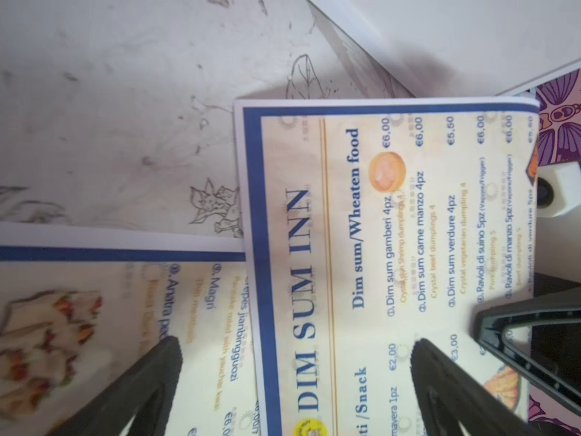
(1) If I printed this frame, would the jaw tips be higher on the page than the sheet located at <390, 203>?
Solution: No.
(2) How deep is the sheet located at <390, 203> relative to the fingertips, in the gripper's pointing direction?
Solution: 5.1 centimetres or so.
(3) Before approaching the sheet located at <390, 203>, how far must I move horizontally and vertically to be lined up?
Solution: It needs 4.7 centimetres right and 3.6 centimetres up.
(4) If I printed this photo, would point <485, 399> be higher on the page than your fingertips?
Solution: No.
